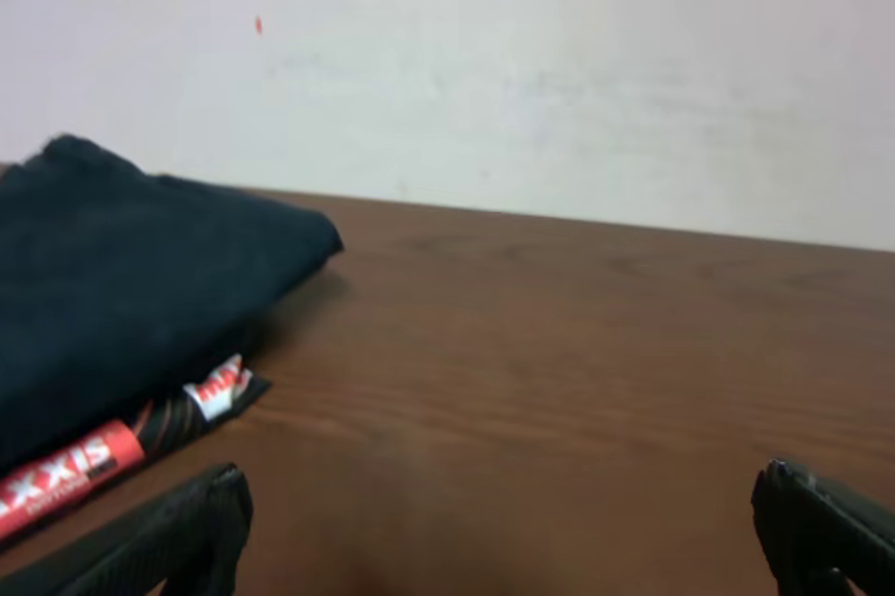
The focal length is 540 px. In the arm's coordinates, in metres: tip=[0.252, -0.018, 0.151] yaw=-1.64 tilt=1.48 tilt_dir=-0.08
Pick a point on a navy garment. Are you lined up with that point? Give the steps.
Navy garment: pixel (133, 264)
Where the gripper would land if it went straight down: below the picture
Error right in the picture ≈ -0.185 m
Error up in the picture ≈ 0.184 m
Picture right, in the arm's axes = (cos(yaw), sin(yaw)) = (cos(-1.64), sin(-1.64)) = (-0.069, -0.998)
Picture up, in the arm's axes = (-sin(yaw), cos(yaw)) = (0.998, -0.069)
Move = error right × picture right + error up × picture up = -0.185 × (-0.069, -0.998) + 0.184 × (0.998, -0.069) = (0.196, 0.172) m
New position = tip + move = (0.252, -0.018) + (0.196, 0.172) = (0.448, 0.154) m
Distance to move = √(0.196² + 0.172²) = 0.261 m
Lined up (within 0.02 m)? 0.261 ≥ 0.02, so no
